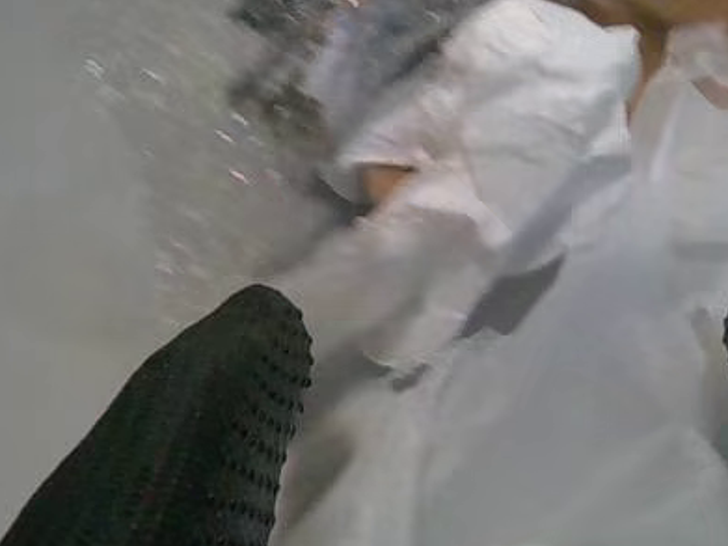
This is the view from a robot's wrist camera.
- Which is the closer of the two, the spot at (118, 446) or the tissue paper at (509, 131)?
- the spot at (118, 446)
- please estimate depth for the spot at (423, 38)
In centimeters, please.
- about 16.4 centimeters
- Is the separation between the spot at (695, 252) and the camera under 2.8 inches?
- no
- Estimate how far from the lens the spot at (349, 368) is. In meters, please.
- about 0.142 meters
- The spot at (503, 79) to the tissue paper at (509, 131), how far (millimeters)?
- about 15 millimeters
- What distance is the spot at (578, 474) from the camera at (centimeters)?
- about 11.6 centimeters
